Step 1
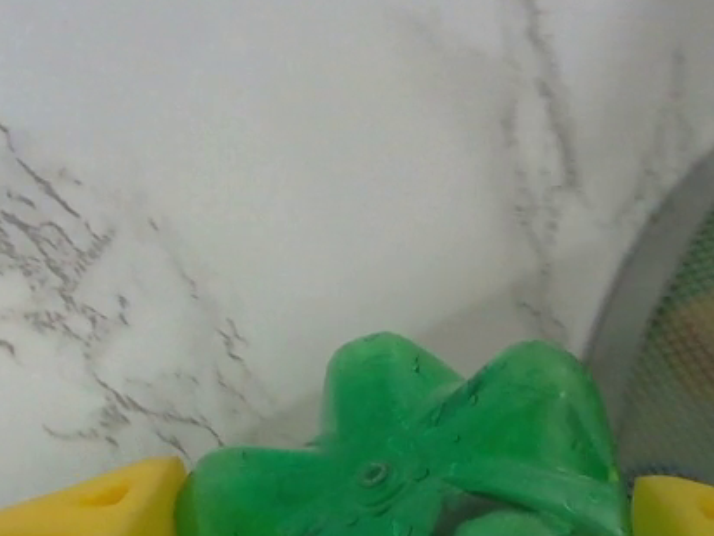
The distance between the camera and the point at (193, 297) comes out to 5.4 inches.
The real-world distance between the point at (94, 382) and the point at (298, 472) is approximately 2.5 inches.
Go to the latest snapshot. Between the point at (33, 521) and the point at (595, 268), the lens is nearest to the point at (33, 521).
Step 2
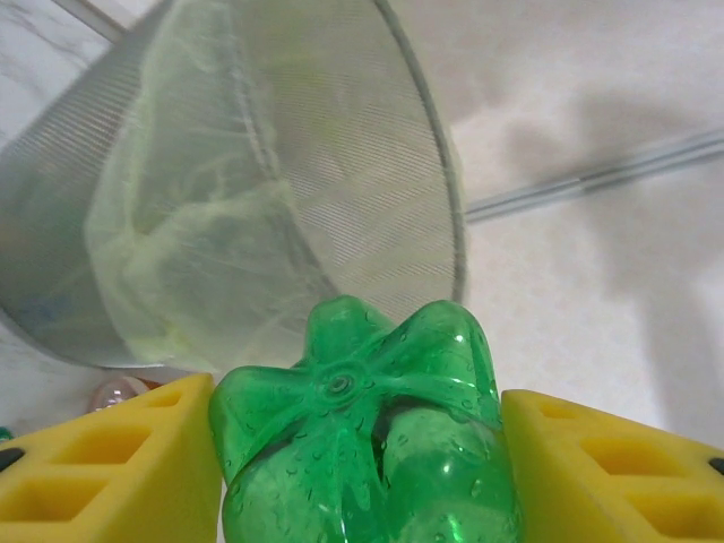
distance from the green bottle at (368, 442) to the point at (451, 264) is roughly 11.4 inches
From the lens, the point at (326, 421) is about 3.0 inches away.
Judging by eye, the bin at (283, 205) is 6.1 inches from the camera.
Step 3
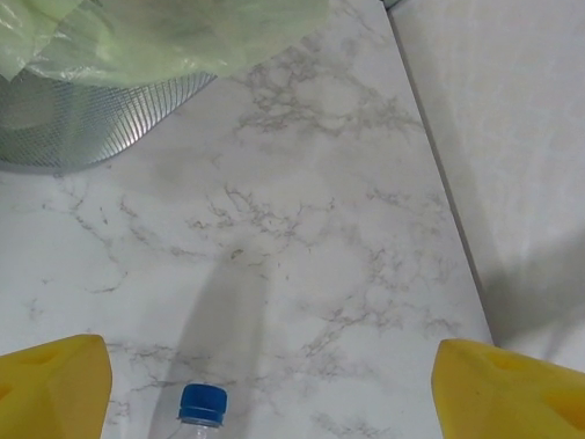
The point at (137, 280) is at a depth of 12.8 inches.
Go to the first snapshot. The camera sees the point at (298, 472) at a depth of 3.3 inches.
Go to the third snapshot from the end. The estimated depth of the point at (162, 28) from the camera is 4.9 inches.
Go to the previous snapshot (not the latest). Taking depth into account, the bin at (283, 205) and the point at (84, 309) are 7.1 inches apart.
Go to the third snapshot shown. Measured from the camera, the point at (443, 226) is 26.1 inches away.
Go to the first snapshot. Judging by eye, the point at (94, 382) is 5.2 inches from the camera.
